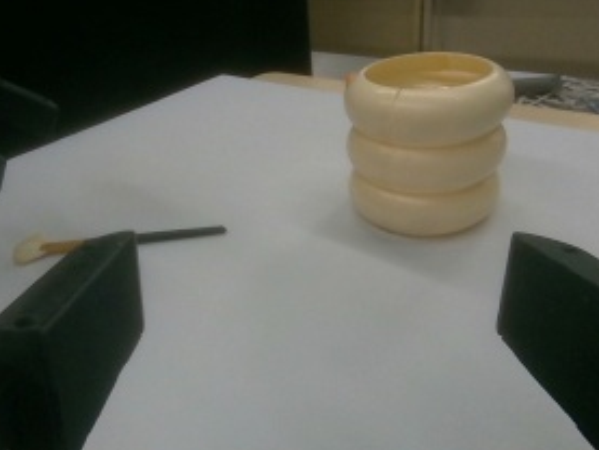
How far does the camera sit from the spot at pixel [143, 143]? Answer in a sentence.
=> It's 51.4 cm away.
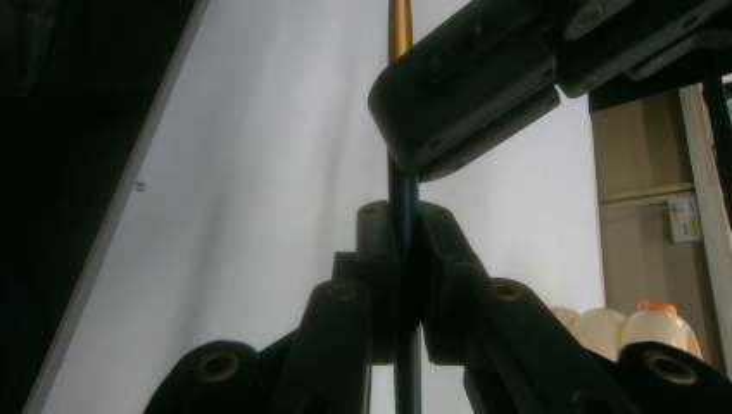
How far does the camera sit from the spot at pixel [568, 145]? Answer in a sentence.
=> It's 44.1 cm away.
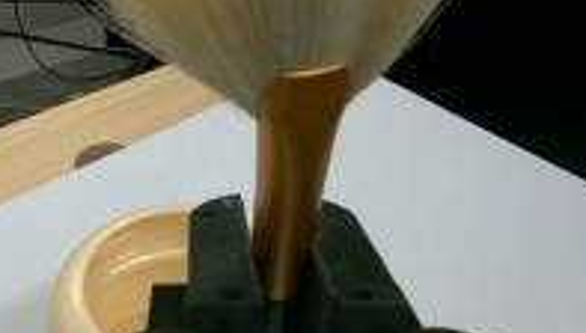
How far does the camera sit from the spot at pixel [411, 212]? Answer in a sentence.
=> It's 44.5 cm away.
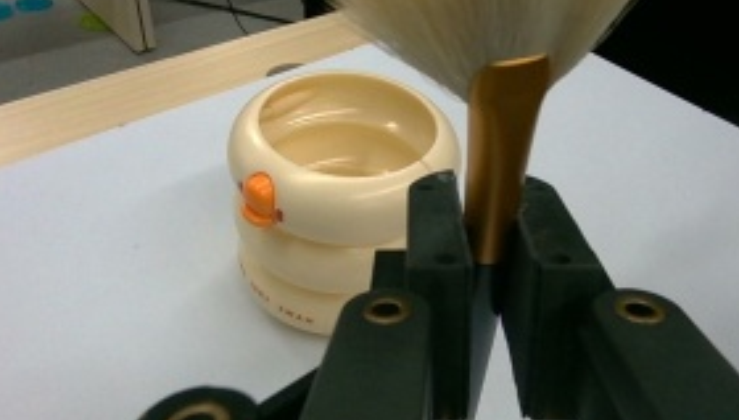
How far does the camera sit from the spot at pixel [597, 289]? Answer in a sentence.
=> It's 7.8 cm away.
